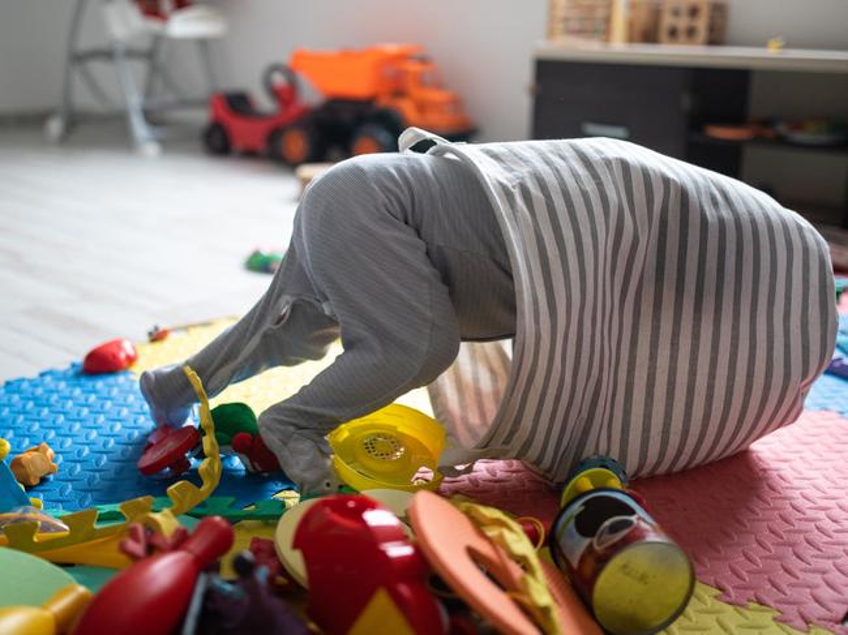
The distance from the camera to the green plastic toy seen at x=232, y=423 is 1.69 m.
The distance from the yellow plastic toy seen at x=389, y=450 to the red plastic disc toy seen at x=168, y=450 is 0.24 m.
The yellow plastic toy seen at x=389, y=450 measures 0.12 m across.
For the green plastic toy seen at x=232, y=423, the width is 0.06 m.
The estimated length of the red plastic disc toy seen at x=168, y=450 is 0.08 m.
